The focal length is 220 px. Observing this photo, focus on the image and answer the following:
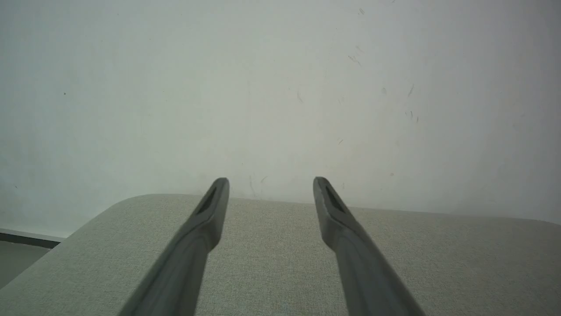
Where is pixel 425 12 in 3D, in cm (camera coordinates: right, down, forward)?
(31.9, -30.5, 45.4)

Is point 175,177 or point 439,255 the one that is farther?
point 175,177

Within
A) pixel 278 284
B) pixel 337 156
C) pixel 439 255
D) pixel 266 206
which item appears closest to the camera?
pixel 278 284

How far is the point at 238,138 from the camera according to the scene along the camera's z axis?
0.583m

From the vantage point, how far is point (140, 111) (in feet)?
1.903

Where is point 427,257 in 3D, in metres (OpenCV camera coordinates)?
(0.226, 0.161, 0.323)

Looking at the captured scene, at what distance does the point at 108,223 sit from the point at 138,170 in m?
0.278

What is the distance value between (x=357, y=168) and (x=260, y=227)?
329 millimetres

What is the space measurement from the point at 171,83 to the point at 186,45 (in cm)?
10.0

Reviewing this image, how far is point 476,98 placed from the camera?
0.500 m

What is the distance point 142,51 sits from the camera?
1.732 ft

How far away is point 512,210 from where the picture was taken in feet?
1.943

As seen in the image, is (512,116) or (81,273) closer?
(81,273)

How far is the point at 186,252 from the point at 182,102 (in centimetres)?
56.6

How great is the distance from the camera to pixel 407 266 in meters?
0.303

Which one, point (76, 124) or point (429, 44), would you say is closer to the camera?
point (429, 44)

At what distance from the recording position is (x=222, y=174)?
620 millimetres

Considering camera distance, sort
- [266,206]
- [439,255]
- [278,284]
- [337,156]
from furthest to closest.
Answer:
[337,156]
[266,206]
[439,255]
[278,284]

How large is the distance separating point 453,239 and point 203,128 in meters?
0.595

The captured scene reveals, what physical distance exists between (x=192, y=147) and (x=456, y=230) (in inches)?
25.13

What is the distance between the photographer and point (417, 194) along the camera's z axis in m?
0.596

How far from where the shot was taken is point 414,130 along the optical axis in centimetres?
53.8

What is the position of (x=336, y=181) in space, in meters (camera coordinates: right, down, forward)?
(0.159, 0.081, 0.599)
